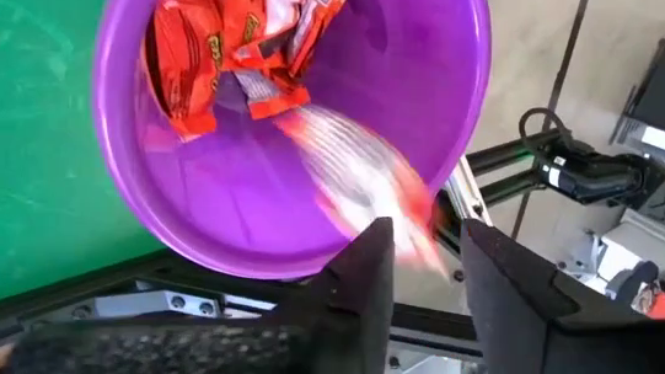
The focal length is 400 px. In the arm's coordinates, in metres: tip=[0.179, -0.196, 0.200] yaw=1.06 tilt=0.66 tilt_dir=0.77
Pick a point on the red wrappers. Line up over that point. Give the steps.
Red wrappers: at (236, 26)
Spot straight below the gripper: (239, 85)
Gap right in the image ≈ 0.001 m
Gap up in the image ≈ 0.033 m
Image right, in the arm's axes = (cos(yaw), sin(yaw)) = (cos(1.06), sin(1.06)) = (0.489, 0.872)
Image up, in the arm's axes = (-sin(yaw), cos(yaw)) = (-0.872, 0.489)
Move = gap right × image right + gap up × image up = 0.001 × (0.489, 0.872) + 0.033 × (-0.872, 0.489) = (-0.028, 0.017) m
New position = tip + move = (0.179, -0.196) + (-0.028, 0.017) = (0.151, -0.179) m
Distance to move = √((-0.028)² + 0.017²) = 0.033 m
Already lined up (within 0.02 m)? 0.033 ≥ 0.02, so no
